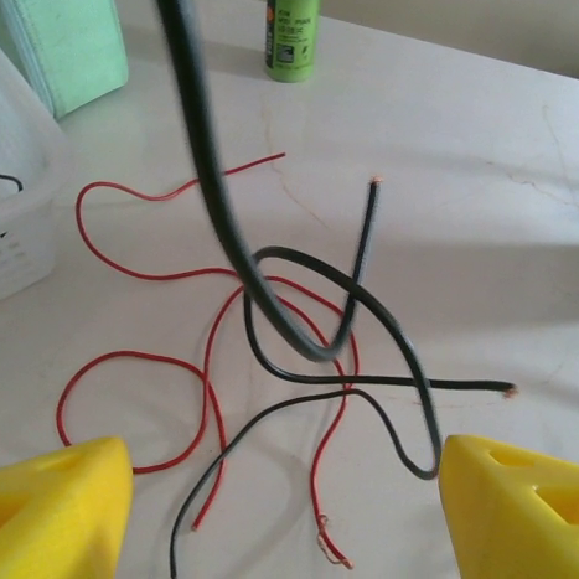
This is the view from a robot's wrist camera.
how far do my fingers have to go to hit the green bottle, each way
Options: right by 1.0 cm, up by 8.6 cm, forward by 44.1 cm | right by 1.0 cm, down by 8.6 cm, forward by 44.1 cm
right by 1.0 cm, up by 8.6 cm, forward by 44.1 cm
